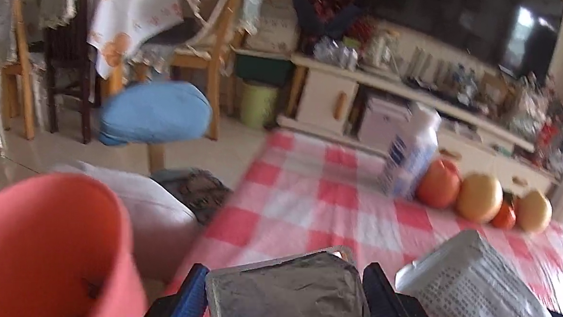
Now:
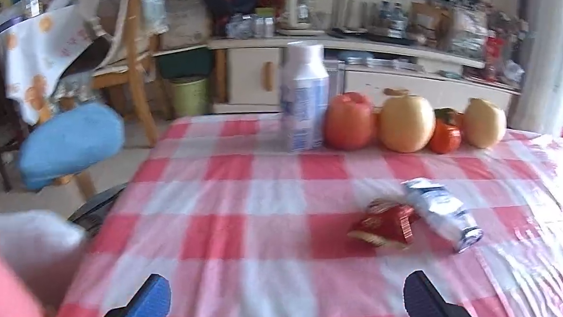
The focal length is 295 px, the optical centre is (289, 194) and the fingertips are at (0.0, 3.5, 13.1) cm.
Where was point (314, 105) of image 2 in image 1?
[420, 163]
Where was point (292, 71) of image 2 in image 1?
[413, 129]
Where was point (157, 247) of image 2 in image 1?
[281, 250]
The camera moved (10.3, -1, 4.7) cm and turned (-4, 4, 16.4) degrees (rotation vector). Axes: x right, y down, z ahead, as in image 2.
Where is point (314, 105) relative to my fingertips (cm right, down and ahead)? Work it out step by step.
In image 1: (420, 163)
Lens distortion: too large to triangulate
Depth ≈ 34.2 cm
Right of the camera ≈ 3.0 cm
Down from the camera ≈ -10.6 cm
From the fingertips = (right, down, depth) - fingertips = (3.0, -10.6, 34.2) - (0.0, 3.5, 13.1) = (3.0, -14.1, 21.1) cm
Between the fingers? no
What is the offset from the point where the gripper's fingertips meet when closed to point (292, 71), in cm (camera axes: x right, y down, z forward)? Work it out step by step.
In image 1: (413, 129)
Lens distortion: too large to triangulate
Depth ≈ 31.9 cm
Right of the camera ≈ 0.4 cm
Down from the camera ≈ -14.1 cm
From the fingertips = (right, down, depth) - fingertips = (0.4, -14.1, 31.9) - (0.0, 3.5, 13.1) = (0.4, -17.6, 18.8) cm
Between the fingers? no
